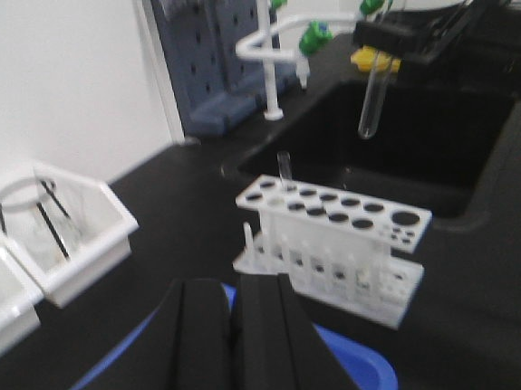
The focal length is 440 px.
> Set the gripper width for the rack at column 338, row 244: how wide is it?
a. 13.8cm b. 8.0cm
a.
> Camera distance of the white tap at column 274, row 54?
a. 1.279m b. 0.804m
b.
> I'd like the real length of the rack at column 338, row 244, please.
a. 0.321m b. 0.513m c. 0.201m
c.
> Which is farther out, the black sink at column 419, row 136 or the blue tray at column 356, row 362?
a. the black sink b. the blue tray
a.
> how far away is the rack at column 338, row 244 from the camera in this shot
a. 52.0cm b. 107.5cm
a.
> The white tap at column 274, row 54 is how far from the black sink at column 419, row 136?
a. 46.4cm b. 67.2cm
a.
